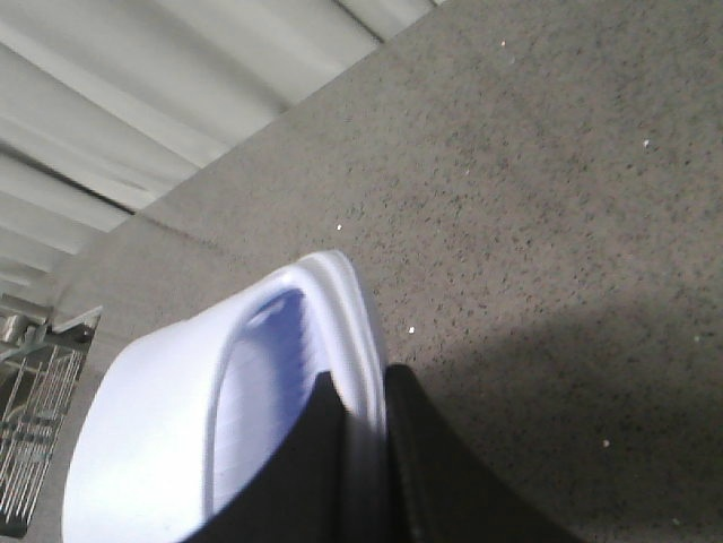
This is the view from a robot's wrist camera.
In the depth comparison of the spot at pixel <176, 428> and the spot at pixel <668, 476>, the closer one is the spot at pixel <176, 428>.
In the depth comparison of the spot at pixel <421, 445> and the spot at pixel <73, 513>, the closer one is the spot at pixel <421, 445>.
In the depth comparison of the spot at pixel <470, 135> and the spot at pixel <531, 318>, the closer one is the spot at pixel <531, 318>.
